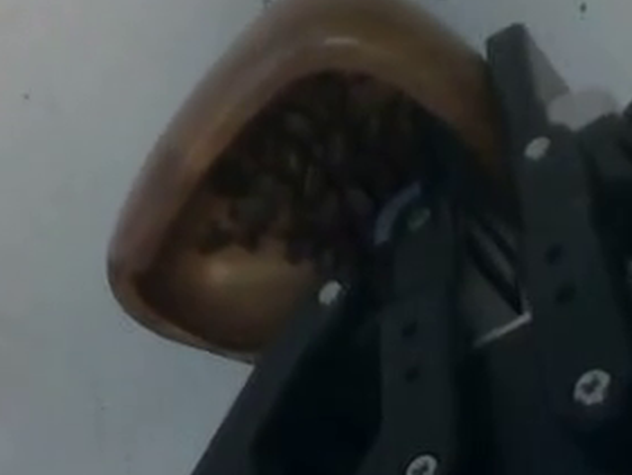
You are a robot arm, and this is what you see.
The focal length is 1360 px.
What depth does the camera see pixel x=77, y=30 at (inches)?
Approx. 16.7 inches.
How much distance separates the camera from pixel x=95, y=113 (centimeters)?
Approx. 44.2 centimeters.
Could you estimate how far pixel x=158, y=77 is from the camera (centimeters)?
Approx. 43.2 centimeters.
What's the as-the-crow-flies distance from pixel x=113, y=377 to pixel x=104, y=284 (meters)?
Approx. 0.047 meters.
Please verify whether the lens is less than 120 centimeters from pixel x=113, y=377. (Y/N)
Y.
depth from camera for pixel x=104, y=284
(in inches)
Approx. 19.3 inches.
